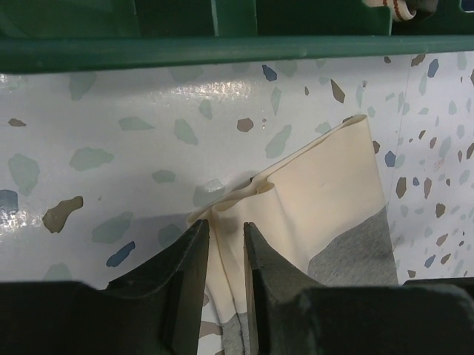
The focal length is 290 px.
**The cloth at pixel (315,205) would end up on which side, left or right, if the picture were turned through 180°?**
Left

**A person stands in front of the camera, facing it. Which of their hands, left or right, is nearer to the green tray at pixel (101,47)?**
Right

